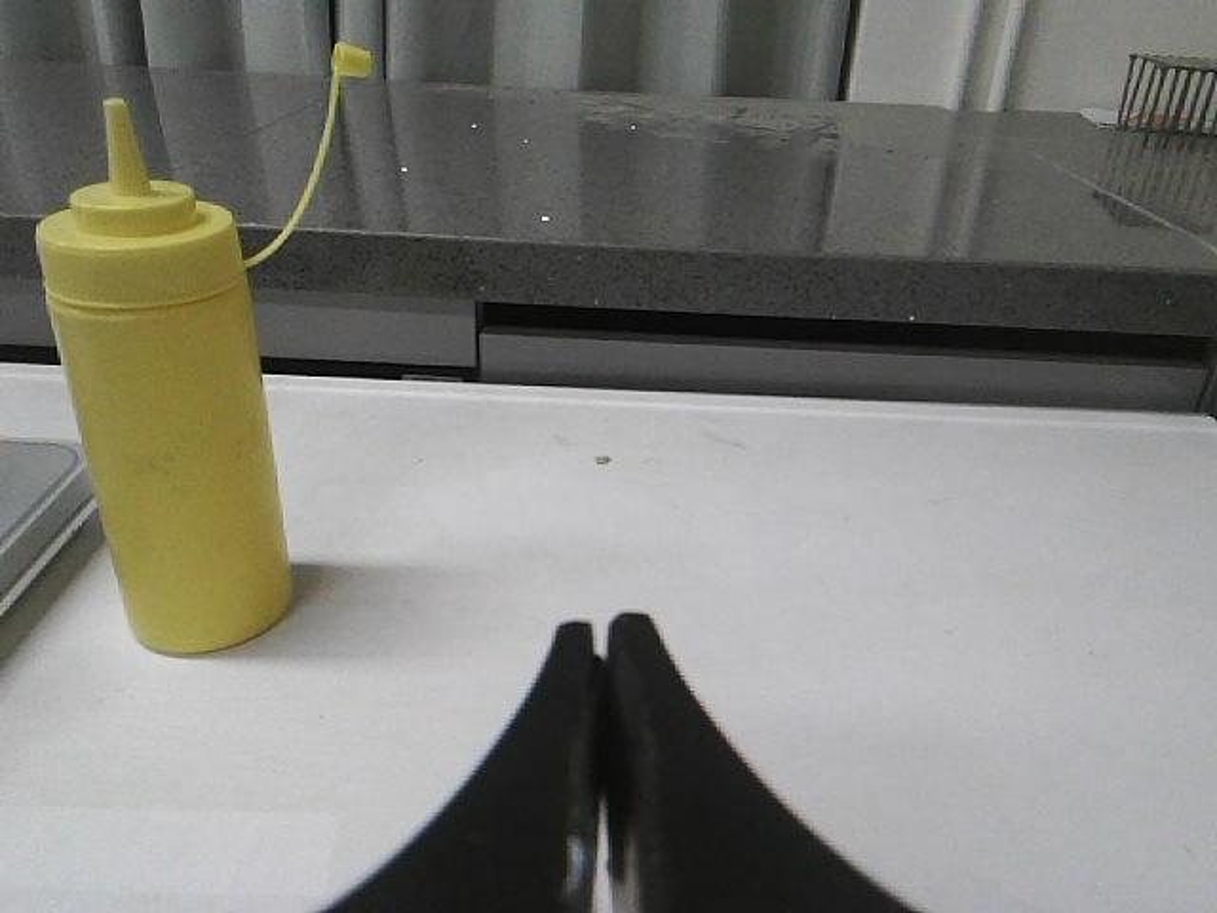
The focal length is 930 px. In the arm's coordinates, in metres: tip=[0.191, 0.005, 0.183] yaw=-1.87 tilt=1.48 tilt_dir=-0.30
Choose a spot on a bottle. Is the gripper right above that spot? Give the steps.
Bottle: pixel (166, 407)
Going straight down, the gripper lands: below the image
Error right in the image ≈ -0.147 m
Error up in the image ≈ 0.190 m
Image right, in the arm's axes = (cos(yaw), sin(yaw)) = (cos(-1.87), sin(-1.87)) = (-0.295, -0.956)
Image up, in the arm's axes = (-sin(yaw), cos(yaw)) = (0.956, -0.295)
Move = error right * image right + error up * image up = -0.147 * (-0.295, -0.956) + 0.190 * (0.956, -0.295) = (0.225, 0.084) m
Target = tip + move = (0.191, 0.005) + (0.225, 0.084) = (0.416, 0.089) m
Distance to move = sqrt(0.225^2 + 0.084^2) = 0.240 m
Lined up (within 0.02 m)? 0.240 >= 0.02, so no
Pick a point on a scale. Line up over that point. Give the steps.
Scale: pixel (31, 503)
Going straight down, the gripper lands: below the image
Error right in the image ≈ -0.237 m
Error up in the image ≈ 0.244 m
Image right, in the arm's axes = (cos(yaw), sin(yaw)) = (cos(-1.87), sin(-1.87)) = (-0.295, -0.956)
Image up, in the arm's axes = (-sin(yaw), cos(yaw)) = (0.956, -0.295)
Move = error right * image right + error up * image up = -0.237 * (-0.295, -0.956) + 0.244 * (0.956, -0.295) = (0.303, 0.155) m
Target = tip + move = (0.191, 0.005) + (0.303, 0.155) = (0.494, 0.160) m
Distance to move = sqrt(0.303^2 + 0.155^2) = 0.340 m
Lined up before the move (within 0.02 m)? 0.340 >= 0.02, so no
